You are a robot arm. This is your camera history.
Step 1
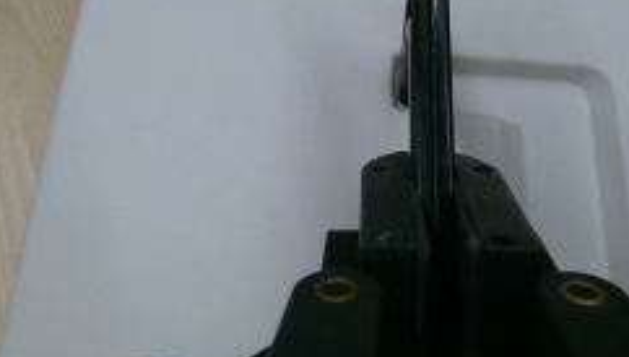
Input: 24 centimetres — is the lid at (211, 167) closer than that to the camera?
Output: Yes
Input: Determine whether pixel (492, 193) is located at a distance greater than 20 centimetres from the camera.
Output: No
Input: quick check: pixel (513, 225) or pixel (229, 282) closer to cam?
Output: Pixel (513, 225)
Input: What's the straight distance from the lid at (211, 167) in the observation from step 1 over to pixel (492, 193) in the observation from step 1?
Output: 6.1 centimetres
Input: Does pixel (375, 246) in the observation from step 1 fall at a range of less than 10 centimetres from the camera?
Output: Yes
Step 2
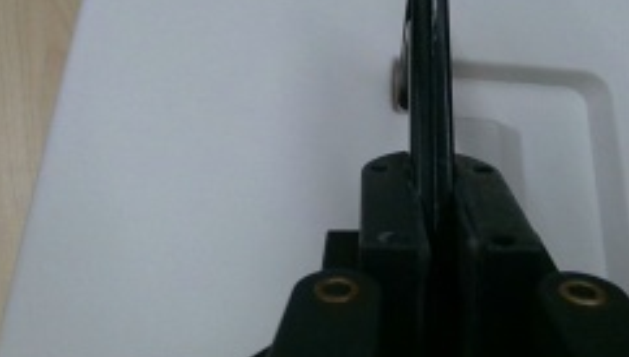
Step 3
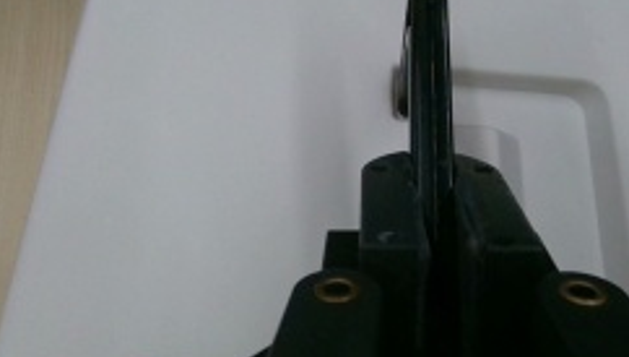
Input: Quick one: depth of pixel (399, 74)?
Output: 13.8 centimetres
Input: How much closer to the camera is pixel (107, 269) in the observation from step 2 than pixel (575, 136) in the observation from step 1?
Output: 3.0 centimetres
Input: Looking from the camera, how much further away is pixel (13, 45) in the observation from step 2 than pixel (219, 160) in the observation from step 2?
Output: 15.5 centimetres
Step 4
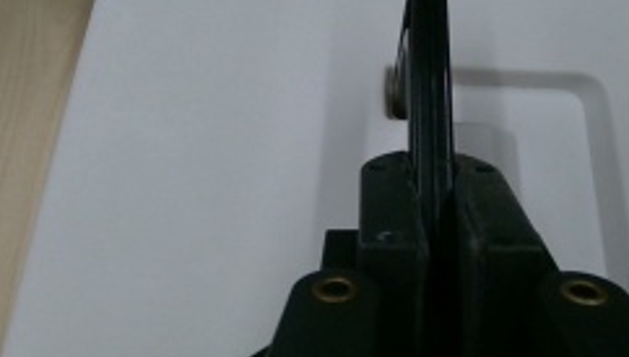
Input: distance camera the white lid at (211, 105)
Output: 13.3 centimetres
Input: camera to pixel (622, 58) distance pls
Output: 15.2 centimetres
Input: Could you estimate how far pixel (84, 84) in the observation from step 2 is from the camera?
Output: 13.0 centimetres
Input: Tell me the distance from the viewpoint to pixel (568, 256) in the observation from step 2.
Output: 12.7 centimetres
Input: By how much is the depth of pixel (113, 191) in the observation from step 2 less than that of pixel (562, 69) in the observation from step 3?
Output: 2.9 centimetres
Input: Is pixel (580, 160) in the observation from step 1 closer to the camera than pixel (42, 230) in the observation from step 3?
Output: No
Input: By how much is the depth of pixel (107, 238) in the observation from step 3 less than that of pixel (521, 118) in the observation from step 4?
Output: 3.5 centimetres
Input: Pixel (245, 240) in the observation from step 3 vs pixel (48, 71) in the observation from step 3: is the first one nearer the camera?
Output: Yes
